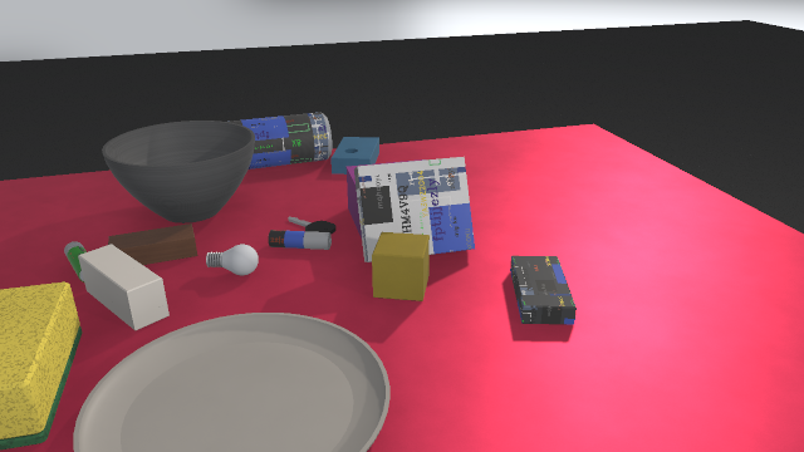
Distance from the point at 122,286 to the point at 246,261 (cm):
9
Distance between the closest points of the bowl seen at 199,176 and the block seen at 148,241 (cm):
2
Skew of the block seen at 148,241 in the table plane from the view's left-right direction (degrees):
21
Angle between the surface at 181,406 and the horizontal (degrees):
0
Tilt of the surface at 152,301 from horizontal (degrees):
90
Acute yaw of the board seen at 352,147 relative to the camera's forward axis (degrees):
6
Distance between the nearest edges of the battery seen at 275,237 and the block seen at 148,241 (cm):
6
